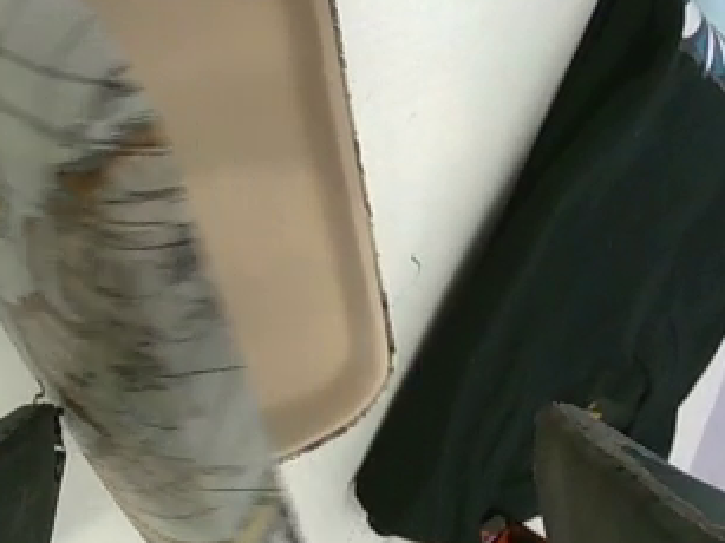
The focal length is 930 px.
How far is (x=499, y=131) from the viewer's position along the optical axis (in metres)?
0.288

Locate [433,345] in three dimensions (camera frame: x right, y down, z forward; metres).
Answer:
(0.023, 0.025, 0.303)

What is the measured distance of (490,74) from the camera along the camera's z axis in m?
0.271

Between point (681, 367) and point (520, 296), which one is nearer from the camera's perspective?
point (520, 296)

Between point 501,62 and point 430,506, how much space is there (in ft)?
0.504

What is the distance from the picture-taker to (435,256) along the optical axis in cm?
29.2

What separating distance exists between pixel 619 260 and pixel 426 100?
5.26 inches

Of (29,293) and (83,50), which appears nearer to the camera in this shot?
(83,50)

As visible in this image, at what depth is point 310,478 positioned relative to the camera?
29.1 cm

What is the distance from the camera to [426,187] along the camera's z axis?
0.888 ft

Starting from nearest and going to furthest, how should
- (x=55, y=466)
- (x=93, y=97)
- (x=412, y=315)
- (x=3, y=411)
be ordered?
1. (x=93, y=97)
2. (x=55, y=466)
3. (x=3, y=411)
4. (x=412, y=315)

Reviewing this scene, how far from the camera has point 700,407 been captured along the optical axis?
0.663 metres

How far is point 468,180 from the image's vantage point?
0.287 m

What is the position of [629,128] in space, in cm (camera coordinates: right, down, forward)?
(8.4, -4.5, 29.7)

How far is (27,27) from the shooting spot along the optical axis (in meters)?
0.097

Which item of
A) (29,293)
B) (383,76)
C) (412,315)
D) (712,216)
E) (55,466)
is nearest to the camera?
(29,293)

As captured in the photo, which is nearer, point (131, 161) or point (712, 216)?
point (131, 161)

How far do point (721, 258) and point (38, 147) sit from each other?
40.3 cm

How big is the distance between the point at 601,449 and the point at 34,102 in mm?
82

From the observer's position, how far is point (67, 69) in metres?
0.094

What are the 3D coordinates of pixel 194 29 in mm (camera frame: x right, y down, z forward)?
(-30, -44, 167)

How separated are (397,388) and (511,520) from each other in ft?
0.400
